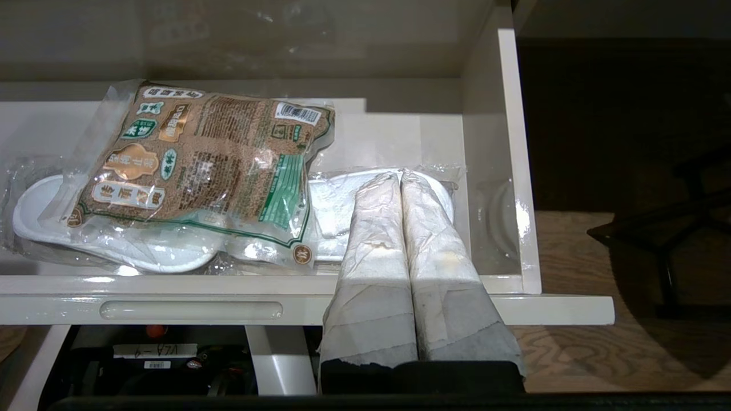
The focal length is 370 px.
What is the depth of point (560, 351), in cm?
80.8
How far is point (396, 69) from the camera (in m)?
0.475
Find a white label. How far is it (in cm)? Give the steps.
Location: (290, 112)
Edges: (276, 109), (319, 118)
Size in the image = √((319 − 276)² + (118 − 109)²) = 44 px
Real size ≈ 5.3 cm
Depth = focal length × real size ÷ size in the image = 370 × 5.3 ÷ 44 = 44.6 cm
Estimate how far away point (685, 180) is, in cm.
88.0
